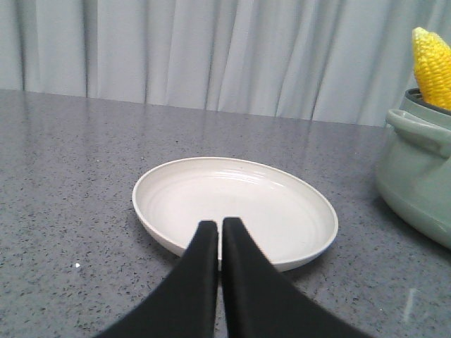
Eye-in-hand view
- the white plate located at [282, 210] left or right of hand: right
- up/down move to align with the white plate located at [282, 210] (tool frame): 12.1 centimeters down
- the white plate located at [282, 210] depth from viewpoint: 37.3 centimeters
